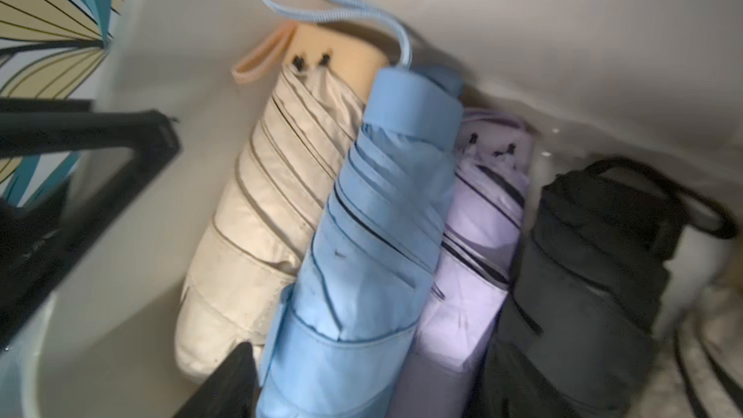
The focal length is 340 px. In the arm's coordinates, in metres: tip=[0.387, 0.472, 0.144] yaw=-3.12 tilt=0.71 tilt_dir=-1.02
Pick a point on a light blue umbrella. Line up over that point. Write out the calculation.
Light blue umbrella: at (369, 235)
Where the gripper would land: (418, 317)
Gap right in the picture ≈ -0.012 m
Gap up in the picture ≈ 0.031 m
Picture right, in the arm's axes = (cos(yaw), sin(yaw)) = (cos(-3.12), sin(-3.12)) = (-1.000, -0.022)
Picture up, in the arm's axes = (-sin(yaw), cos(yaw)) = (0.022, -1.000)
Move = gap right × picture right + gap up × picture up = -0.012 × (-1.000, -0.022) + 0.031 × (0.022, -1.000) = (0.013, -0.031) m
Target = tip + move = (0.387, 0.472) + (0.013, -0.031) = (0.400, 0.441) m
Length of the move = √(0.013² + (-0.031)²) = 0.034 m
Already lined up (within 0.02 m)? 0.034 ≥ 0.02, so no
